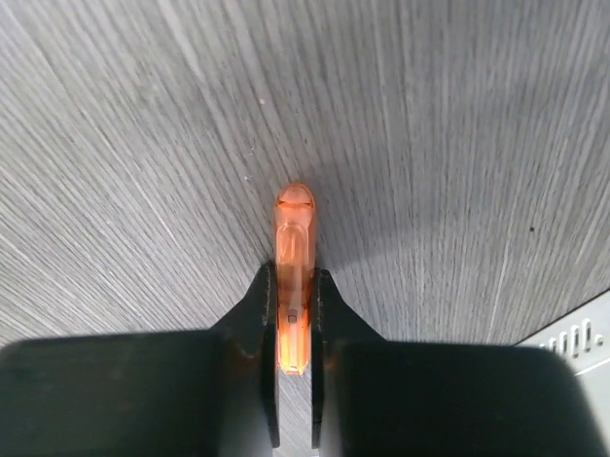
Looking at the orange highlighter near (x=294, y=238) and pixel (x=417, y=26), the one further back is the orange highlighter near (x=294, y=238).
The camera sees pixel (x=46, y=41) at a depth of 3.4 inches.
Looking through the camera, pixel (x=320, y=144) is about 4.4 inches away.
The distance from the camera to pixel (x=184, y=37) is 3.4 inches.
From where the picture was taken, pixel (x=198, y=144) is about 4.2 inches away.
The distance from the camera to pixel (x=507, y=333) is 8.0 inches.
